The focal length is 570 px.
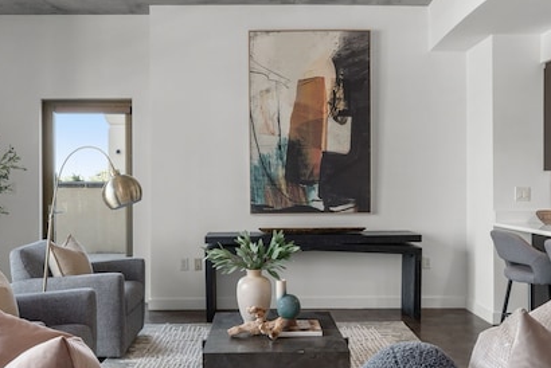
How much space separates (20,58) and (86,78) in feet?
2.24

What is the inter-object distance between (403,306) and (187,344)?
2.15m

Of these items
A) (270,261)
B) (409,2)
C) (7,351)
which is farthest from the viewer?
(409,2)

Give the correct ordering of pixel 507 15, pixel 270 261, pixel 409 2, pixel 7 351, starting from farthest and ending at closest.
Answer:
pixel 409 2 → pixel 507 15 → pixel 270 261 → pixel 7 351

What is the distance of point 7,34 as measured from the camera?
5657mm

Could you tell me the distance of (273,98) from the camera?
537cm

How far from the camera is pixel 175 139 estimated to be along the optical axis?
541 cm

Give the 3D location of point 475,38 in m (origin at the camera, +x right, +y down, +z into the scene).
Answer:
(1.74, -1.27, 4.97)

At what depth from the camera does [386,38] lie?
5453 mm

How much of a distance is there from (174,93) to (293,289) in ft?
7.18

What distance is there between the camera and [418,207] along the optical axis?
546 cm

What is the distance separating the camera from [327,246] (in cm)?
498

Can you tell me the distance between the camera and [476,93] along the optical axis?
5.24m

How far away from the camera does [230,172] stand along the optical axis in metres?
5.42

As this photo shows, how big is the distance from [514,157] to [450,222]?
0.90 metres

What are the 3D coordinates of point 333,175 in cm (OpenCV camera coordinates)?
(55, -8, 538)

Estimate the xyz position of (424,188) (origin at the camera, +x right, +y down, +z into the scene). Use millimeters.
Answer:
(1423, 45, 5456)

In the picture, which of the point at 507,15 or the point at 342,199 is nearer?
the point at 507,15

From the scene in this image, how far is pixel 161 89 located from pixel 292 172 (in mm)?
1472

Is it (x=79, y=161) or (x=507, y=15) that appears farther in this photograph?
(x=79, y=161)

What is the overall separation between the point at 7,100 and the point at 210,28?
2.18 m

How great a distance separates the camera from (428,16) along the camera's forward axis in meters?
5.43

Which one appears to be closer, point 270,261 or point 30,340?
point 30,340
